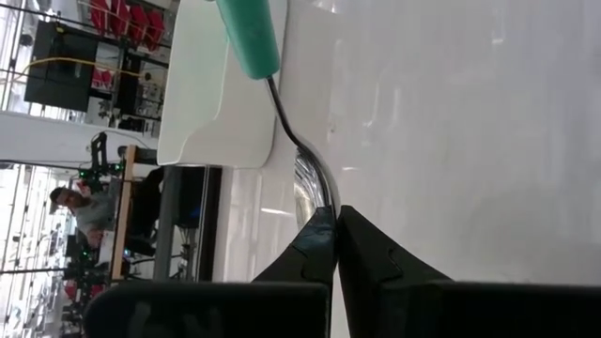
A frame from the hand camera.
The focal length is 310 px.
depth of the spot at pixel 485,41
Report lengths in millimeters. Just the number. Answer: 134
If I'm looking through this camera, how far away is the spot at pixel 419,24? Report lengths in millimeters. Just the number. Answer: 167
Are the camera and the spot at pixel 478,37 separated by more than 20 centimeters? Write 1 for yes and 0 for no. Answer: 0
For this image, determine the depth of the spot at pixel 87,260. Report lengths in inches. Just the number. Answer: 98.2
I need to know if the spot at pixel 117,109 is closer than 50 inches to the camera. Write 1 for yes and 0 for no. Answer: 0
